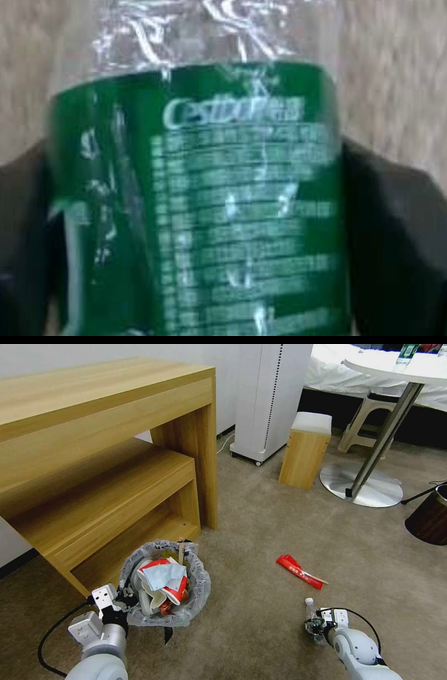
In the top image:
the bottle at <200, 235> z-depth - 97 mm.
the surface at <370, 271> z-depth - 115 mm.
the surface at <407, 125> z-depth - 191 mm.
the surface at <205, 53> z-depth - 100 mm.
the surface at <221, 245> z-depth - 98 mm.
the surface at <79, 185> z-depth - 103 mm.
